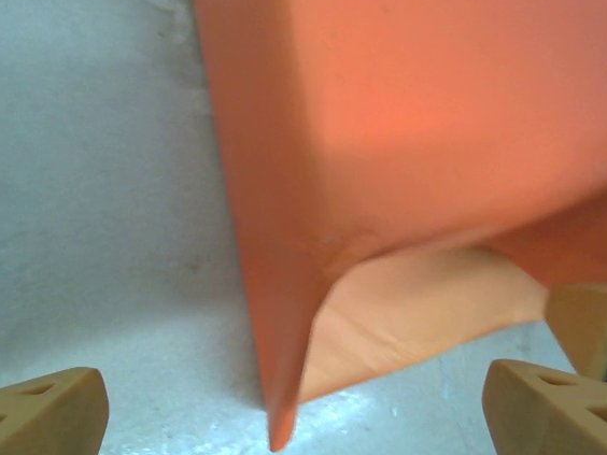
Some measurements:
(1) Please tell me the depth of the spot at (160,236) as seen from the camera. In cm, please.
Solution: 14.1 cm
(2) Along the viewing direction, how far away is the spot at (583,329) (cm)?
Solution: 14.3 cm
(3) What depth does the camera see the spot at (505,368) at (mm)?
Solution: 87 mm
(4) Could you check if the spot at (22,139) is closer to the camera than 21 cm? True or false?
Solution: true
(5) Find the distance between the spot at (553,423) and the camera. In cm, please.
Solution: 7.2 cm
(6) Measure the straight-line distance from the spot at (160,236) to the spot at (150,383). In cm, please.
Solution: 4.9 cm
